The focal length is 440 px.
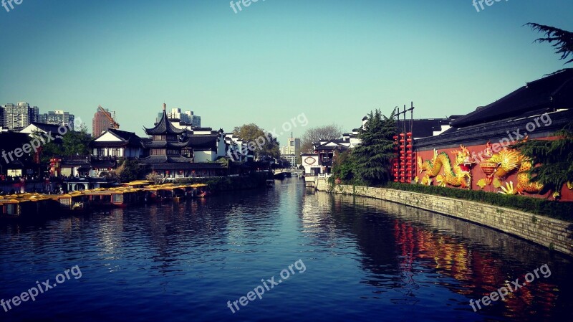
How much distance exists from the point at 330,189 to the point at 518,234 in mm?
48927

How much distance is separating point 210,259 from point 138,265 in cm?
405

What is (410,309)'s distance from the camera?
17562 millimetres

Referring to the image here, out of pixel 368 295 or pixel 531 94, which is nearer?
pixel 368 295

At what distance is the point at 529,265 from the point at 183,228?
25.9 meters

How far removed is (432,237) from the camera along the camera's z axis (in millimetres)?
31297

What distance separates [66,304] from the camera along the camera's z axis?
18547mm

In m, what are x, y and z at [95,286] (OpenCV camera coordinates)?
(-9.11, 5.98, 20.92)

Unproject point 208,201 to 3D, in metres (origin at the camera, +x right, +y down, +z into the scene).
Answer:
(-10.97, 5.66, 61.91)

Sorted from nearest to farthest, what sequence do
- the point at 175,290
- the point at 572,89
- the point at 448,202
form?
1. the point at 175,290
2. the point at 572,89
3. the point at 448,202

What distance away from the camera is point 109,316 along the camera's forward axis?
55.9ft

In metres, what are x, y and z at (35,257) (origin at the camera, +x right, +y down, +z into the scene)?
(-15.20, 5.85, 26.55)

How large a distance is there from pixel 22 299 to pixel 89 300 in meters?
3.07

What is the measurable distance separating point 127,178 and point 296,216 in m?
37.3

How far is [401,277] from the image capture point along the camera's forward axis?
22031mm

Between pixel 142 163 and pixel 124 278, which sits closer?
pixel 124 278

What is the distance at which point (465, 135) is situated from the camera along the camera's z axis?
3862 cm

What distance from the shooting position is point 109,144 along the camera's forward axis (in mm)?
78375

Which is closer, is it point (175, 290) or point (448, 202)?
point (175, 290)

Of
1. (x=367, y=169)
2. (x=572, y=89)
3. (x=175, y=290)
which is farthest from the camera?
(x=367, y=169)

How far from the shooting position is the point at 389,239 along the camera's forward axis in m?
31.3

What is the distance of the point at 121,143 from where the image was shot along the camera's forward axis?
7806 cm

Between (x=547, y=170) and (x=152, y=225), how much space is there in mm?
30694
